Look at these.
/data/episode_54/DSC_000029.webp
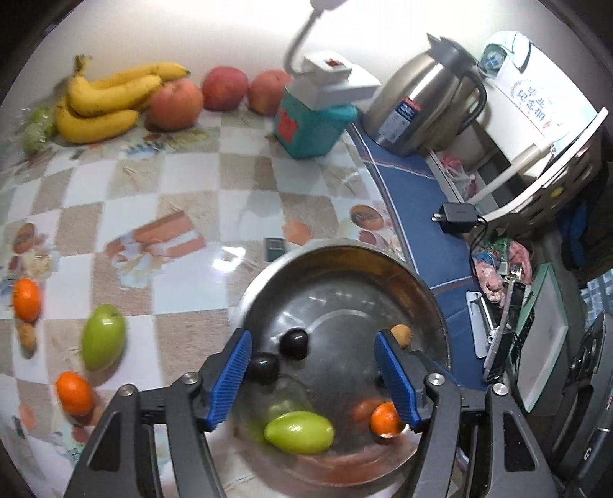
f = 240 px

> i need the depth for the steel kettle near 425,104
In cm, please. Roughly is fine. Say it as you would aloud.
thirty centimetres
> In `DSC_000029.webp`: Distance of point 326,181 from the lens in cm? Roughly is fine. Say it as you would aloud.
twenty-nine centimetres
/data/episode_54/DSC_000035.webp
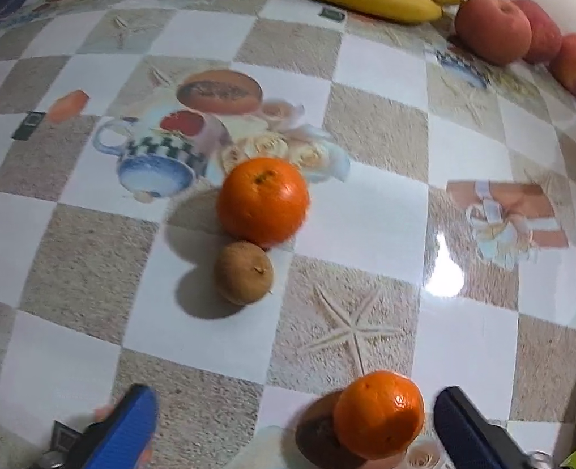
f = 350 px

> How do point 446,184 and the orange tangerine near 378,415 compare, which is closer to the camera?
the orange tangerine near 378,415
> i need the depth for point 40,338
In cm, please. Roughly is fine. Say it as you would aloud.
thirteen centimetres
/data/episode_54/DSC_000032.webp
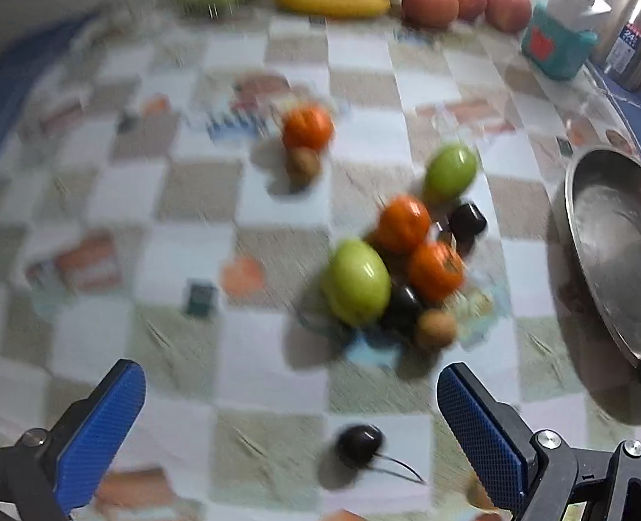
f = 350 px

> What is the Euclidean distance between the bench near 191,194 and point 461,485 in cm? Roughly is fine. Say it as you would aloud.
twenty-seven centimetres
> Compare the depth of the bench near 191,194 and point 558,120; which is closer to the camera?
the bench near 191,194
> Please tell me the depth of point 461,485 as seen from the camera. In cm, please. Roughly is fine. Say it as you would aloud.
seventeen centimetres
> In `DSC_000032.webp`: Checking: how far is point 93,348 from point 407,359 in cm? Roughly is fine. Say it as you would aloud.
twenty-one centimetres
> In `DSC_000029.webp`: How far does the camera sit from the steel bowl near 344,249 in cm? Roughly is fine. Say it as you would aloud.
twenty-two centimetres
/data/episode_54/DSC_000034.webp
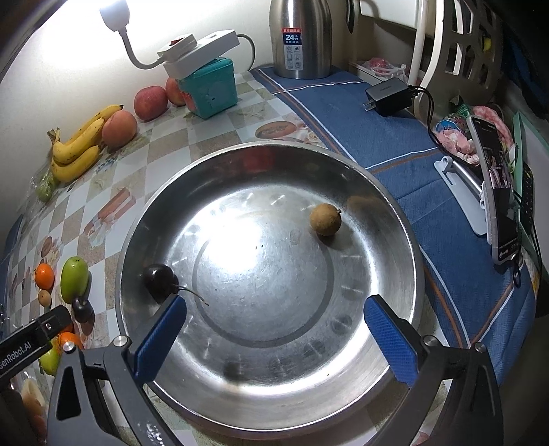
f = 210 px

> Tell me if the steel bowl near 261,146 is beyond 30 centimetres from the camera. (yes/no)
no
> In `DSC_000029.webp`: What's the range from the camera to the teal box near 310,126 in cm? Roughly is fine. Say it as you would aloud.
twenty-four centimetres
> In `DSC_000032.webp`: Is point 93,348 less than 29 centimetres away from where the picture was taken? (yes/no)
yes
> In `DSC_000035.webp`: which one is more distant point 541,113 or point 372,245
point 541,113
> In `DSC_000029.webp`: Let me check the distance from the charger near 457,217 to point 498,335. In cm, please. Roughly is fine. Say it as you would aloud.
twenty centimetres
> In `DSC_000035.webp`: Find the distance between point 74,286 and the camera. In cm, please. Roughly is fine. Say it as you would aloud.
fifteen centimetres
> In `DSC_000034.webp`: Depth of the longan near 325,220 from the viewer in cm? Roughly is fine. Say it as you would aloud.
fifteen centimetres
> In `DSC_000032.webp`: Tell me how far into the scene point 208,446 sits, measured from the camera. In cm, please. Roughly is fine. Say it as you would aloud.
eighteen centimetres
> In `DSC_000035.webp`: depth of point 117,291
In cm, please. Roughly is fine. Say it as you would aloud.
fifteen centimetres
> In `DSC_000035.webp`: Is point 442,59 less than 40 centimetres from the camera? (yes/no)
yes
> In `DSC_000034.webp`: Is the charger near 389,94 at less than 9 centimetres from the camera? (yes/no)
no
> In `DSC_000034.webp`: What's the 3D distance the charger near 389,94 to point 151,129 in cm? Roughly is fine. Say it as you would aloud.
forty centimetres
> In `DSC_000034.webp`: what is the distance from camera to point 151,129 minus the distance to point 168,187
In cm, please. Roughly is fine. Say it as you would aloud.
twelve centimetres
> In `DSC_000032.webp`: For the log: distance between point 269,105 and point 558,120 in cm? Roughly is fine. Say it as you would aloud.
thirty-one centimetres
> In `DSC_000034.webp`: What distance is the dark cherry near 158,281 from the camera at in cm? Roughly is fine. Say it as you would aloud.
fifteen centimetres
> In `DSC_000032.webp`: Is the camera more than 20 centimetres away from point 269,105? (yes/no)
yes
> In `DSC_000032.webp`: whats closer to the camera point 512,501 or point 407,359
point 512,501
